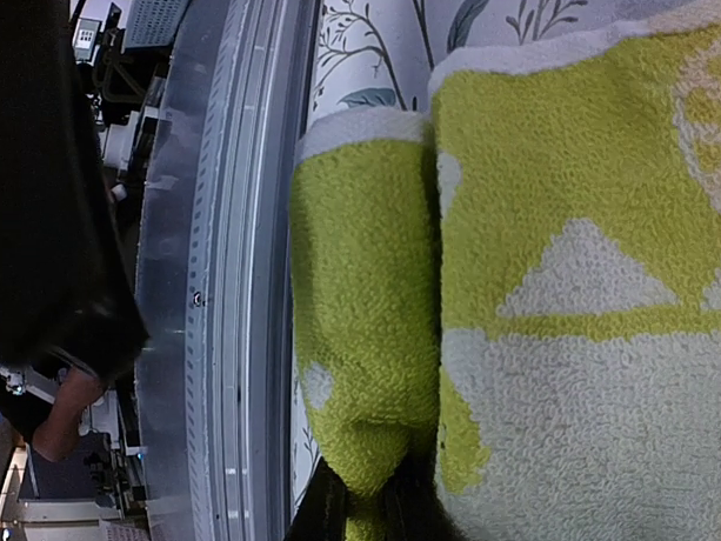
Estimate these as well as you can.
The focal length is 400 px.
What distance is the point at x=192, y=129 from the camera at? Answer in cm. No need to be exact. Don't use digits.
thirty-four centimetres

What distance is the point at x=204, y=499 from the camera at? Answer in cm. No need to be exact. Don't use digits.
twenty-five centimetres

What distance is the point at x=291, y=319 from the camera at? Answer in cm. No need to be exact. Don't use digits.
twenty centimetres

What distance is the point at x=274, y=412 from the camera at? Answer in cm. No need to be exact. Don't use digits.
twenty centimetres

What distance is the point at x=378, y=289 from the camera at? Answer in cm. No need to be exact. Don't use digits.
eight centimetres

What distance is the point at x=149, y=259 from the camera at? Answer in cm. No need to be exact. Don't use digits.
forty-seven centimetres

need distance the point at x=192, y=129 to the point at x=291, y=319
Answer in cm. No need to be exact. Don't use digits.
twenty-four centimetres

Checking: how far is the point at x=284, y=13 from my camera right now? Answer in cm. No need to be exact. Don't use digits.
twenty centimetres

